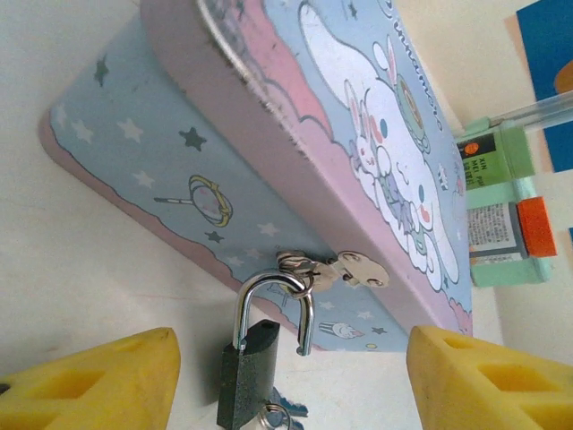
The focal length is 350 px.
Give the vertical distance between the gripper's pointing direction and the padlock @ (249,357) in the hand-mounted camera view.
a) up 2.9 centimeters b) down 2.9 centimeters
b) down 2.9 centimeters

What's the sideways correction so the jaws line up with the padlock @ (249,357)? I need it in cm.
left 1.5 centimeters

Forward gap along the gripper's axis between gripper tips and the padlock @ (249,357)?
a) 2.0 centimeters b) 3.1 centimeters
a) 2.0 centimeters

